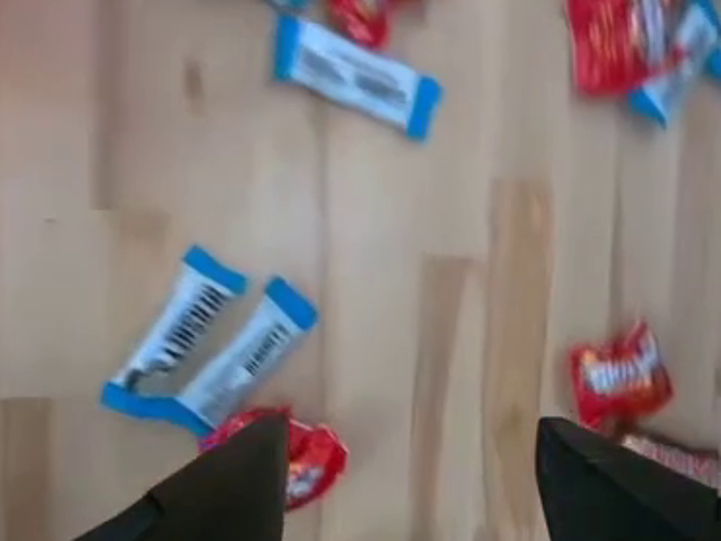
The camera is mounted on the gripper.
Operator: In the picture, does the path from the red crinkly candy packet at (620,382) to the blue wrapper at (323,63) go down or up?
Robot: Up.
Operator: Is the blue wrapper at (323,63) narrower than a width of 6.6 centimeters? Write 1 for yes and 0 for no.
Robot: 1
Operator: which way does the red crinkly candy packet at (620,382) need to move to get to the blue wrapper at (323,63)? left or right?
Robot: Left.
